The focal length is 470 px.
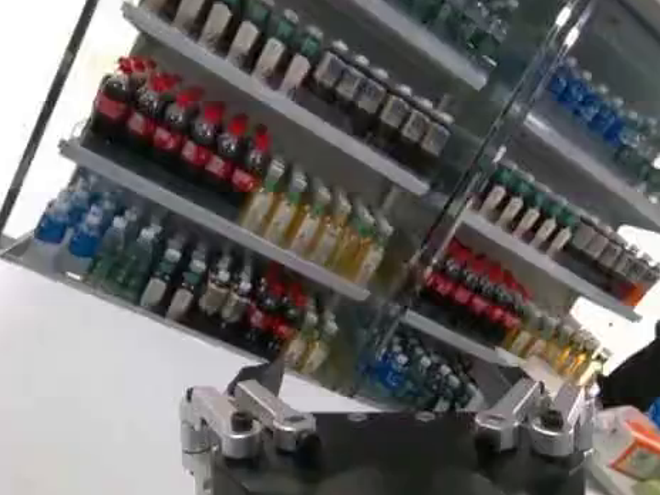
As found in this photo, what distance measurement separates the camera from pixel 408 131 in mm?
1339

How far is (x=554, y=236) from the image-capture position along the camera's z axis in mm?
1517

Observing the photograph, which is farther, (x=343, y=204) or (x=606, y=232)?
(x=606, y=232)

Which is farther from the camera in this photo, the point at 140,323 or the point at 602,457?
the point at 602,457

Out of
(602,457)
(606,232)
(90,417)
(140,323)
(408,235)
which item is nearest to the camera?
(90,417)

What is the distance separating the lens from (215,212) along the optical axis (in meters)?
1.27

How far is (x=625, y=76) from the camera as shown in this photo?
63.52 inches

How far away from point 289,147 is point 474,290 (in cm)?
77.4

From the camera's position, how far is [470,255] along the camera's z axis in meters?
1.53

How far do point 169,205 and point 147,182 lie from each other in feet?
0.26

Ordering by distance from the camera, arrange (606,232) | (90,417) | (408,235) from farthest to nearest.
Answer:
1. (606,232)
2. (408,235)
3. (90,417)

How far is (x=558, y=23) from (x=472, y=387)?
1.13 metres

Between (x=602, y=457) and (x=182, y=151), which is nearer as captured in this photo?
(x=602, y=457)

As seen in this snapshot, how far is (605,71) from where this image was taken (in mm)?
1677

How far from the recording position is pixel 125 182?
4.008 ft

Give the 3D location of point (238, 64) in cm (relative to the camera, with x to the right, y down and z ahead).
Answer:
(-23.3, -46.8, 122.2)

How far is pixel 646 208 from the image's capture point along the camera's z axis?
1524 millimetres

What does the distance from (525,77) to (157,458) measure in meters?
1.20

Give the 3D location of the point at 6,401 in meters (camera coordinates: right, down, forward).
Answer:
(-0.236, 0.113, 0.352)

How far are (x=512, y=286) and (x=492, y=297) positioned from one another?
0.10 meters

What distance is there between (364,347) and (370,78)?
75.5 cm

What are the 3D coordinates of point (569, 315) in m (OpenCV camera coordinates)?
(1.002, 0.282, 1.899)

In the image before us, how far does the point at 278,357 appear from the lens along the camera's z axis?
1.43 m
